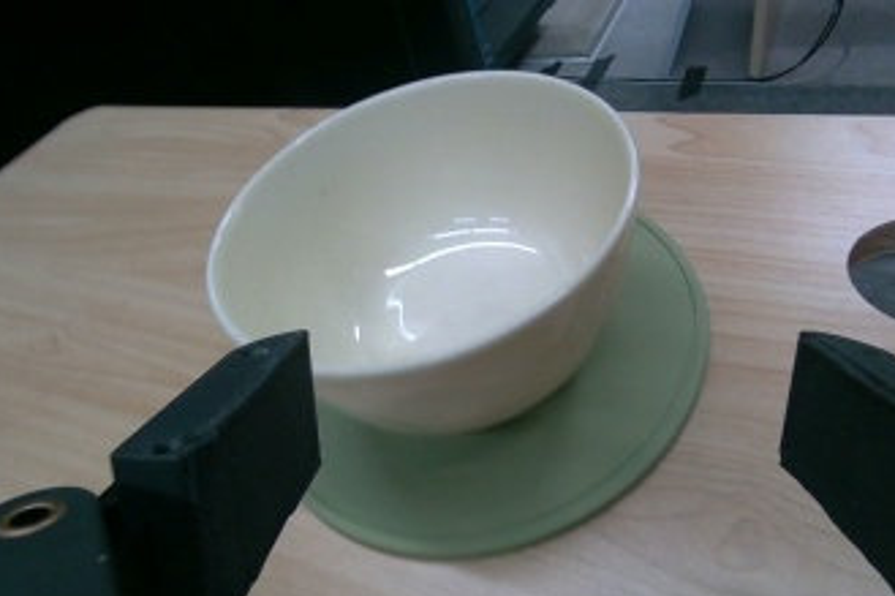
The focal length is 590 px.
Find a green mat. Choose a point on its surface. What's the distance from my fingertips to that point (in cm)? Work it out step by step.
Where the fingertips would meet: pixel (548, 360), depth ≈ 11.2 cm
Green mat: pixel (567, 450), depth ≈ 17.5 cm
Ahead = object depth - fingertip depth = 17.5 - 11.2 = 6.3 cm
Right of the fingertips ≈ 1.0 cm
Down from the fingertips ≈ 3.0 cm
Total distance = sqrt(ahead^2 + right^2 + down^2) = sqrt(6.3^2 + 1.0^2 + 3.0^2) = 7.0 cm
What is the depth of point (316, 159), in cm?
20.1
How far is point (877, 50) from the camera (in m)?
1.33
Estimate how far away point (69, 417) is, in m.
0.24
